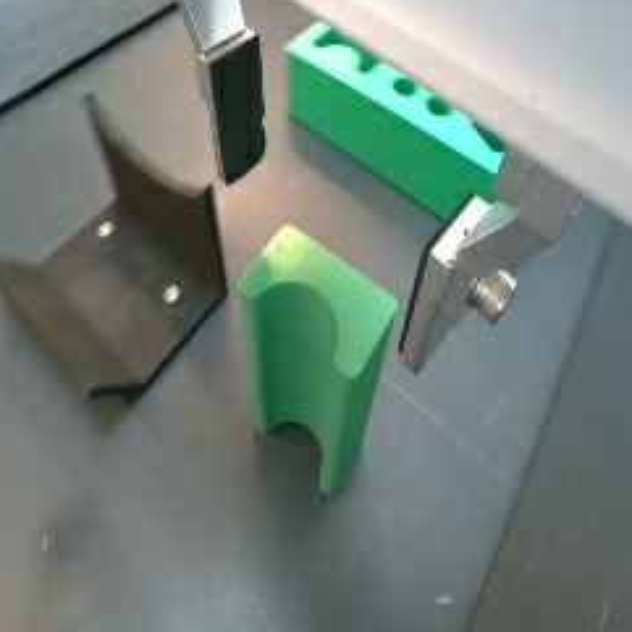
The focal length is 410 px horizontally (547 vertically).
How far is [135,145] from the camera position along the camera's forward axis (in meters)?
0.368

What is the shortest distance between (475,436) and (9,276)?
0.305 metres

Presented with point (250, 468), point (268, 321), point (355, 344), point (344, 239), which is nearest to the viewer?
point (355, 344)

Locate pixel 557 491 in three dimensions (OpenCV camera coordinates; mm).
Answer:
(127, 69, 217)

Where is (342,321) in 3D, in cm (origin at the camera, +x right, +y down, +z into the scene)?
(1.0, 0.2, 16.4)

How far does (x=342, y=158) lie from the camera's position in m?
0.371

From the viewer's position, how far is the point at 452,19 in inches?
2.81

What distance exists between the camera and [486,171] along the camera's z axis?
29.4cm

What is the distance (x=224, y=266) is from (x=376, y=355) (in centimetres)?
14.6

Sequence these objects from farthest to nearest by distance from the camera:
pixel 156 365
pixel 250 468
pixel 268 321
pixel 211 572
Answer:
pixel 156 365
pixel 250 468
pixel 211 572
pixel 268 321

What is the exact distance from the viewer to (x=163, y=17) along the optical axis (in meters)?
0.480

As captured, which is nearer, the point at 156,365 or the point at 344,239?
the point at 156,365

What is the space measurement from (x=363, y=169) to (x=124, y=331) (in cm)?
22.2

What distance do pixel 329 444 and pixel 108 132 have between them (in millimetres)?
221

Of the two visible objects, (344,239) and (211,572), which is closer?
(211,572)

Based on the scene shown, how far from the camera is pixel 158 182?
10.37 inches

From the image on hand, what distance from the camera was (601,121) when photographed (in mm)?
62

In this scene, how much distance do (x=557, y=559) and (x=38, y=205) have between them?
0.401 meters

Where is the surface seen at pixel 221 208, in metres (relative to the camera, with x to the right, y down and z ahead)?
(-0.078, -0.067, 0.336)

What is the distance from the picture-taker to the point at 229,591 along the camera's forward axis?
0.208 meters

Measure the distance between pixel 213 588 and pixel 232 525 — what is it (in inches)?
0.99

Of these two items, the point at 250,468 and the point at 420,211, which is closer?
the point at 250,468

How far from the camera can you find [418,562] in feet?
0.719
